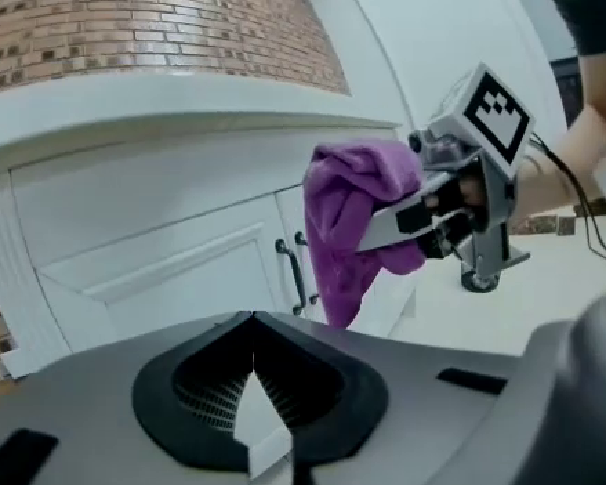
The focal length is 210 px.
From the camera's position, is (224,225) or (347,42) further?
(347,42)

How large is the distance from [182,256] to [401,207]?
0.21 meters

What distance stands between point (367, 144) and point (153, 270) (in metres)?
0.22

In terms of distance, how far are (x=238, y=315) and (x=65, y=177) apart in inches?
7.63

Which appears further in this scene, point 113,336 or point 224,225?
point 224,225

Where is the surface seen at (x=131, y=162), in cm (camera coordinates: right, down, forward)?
(-16.2, -7.5, 14.6)

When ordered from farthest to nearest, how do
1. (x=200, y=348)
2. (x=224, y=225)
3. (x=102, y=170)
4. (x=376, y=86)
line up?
1. (x=376, y=86)
2. (x=224, y=225)
3. (x=102, y=170)
4. (x=200, y=348)

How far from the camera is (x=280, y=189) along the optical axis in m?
0.29

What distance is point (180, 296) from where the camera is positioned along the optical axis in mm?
198

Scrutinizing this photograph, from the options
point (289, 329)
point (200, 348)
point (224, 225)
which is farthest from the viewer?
point (224, 225)

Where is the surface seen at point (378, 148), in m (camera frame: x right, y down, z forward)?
(0.053, -0.060, 0.131)

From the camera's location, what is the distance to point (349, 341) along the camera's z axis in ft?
0.28

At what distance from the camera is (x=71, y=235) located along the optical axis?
0.366ft

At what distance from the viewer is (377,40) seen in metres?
1.13

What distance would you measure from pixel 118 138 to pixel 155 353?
0.611 feet

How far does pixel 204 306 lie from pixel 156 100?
8.67 inches

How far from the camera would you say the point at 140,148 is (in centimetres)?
15.0

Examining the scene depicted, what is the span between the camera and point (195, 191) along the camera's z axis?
0.20 m

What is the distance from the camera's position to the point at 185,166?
18.9 cm

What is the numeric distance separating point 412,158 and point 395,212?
42 mm

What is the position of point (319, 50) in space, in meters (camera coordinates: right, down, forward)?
(0.200, -1.364, 1.167)

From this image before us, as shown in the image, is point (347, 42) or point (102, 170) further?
point (347, 42)

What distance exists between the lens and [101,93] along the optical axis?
0.09 metres
